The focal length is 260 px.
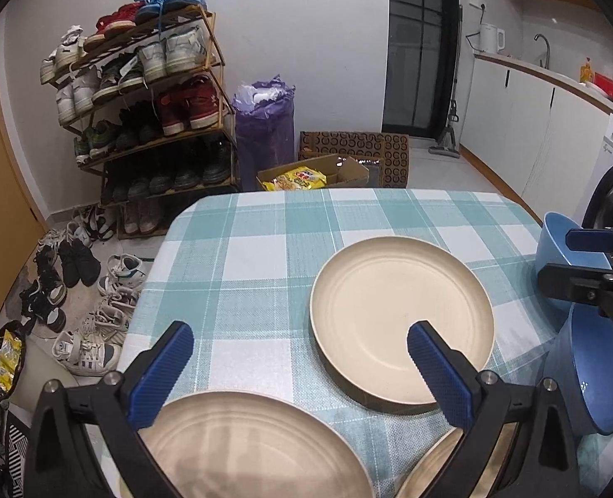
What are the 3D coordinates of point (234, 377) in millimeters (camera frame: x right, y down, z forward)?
(-64, 116, 203)

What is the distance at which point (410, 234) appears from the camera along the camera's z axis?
1.126 ft

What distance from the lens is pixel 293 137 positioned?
914 millimetres

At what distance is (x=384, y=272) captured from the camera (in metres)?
0.290

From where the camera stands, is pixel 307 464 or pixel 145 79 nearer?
pixel 307 464

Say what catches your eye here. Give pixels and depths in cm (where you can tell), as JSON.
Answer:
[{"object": "purple bag", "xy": [265, 125], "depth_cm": 67.4}, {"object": "cardboard box", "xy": [350, 172]}, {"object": "washing machine", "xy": [611, 196]}, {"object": "shoe rack", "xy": [144, 104], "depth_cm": 71.6}, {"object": "checked table", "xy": [260, 255], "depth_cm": 31.5}]

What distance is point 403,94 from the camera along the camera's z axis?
1.480 meters

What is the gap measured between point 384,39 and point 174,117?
85.0 cm

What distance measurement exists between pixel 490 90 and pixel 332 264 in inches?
73.66

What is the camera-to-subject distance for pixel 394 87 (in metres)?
1.443

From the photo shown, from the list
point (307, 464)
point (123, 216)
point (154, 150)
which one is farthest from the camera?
point (123, 216)

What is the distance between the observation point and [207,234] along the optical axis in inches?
13.60

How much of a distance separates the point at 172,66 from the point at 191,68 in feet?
0.202

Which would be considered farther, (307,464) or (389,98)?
(389,98)

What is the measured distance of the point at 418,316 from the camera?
0.247 metres

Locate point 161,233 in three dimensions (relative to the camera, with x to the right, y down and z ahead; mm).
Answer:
(-647, -71, 1012)

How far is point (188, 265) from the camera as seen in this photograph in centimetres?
30.2

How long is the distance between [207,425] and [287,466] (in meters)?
0.073
